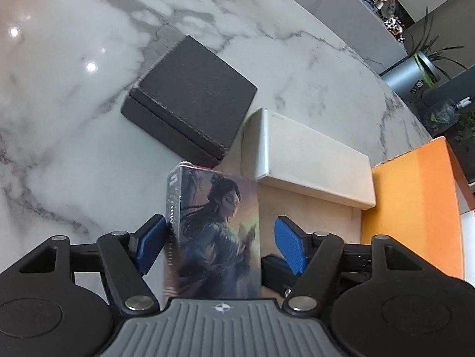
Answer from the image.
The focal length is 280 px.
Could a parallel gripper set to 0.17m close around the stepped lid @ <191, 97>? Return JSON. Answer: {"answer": true}
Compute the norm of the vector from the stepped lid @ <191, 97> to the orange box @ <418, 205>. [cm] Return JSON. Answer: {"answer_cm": 22.4}
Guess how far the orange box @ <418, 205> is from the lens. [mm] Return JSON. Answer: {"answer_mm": 211}
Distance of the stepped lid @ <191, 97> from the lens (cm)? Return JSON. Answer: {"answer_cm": 17.1}
